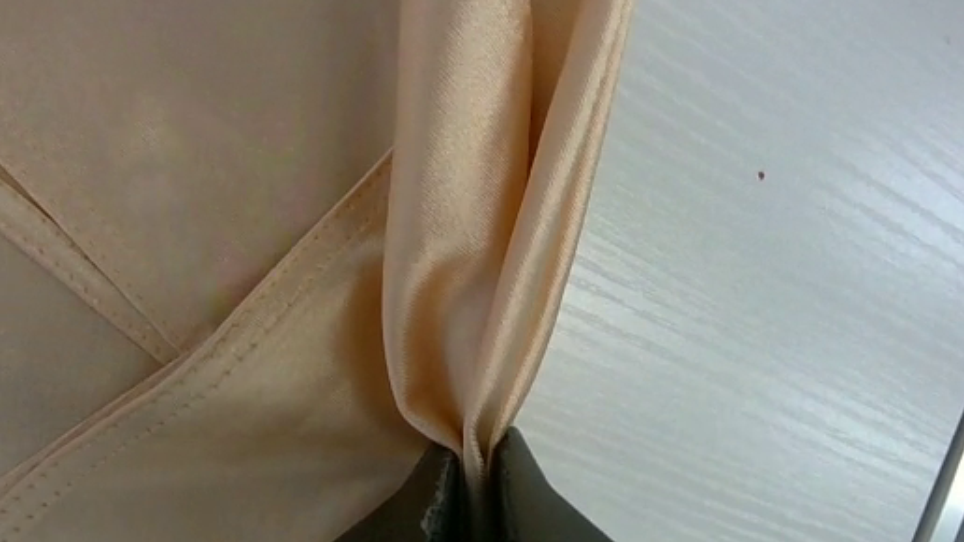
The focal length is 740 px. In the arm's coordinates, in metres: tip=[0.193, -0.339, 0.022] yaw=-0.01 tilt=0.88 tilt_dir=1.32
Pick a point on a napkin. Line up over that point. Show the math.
Napkin: at (154, 163)
Going straight down, the gripper lands at: (472, 446)
Gap right in the image: about -0.061 m
Gap up in the image: about 0.055 m
Image right, in the arm's axes = (cos(yaw), sin(yaw)) = (cos(-0.01), sin(-0.01)) = (1.000, -0.010)
Image up, in the arm's axes = (-sin(yaw), cos(yaw)) = (0.010, 1.000)
Move = gap right * image right + gap up * image up = -0.061 * (1.000, -0.010) + 0.055 * (0.010, 1.000) = (-0.060, 0.056) m
Target = tip + move = (0.193, -0.339) + (-0.060, 0.056) = (0.133, -0.283) m
Length of the move = sqrt((-0.060)^2 + 0.056^2) = 0.082 m
Lined up before the move (within 0.02 m)? 0.082 >= 0.02, so no
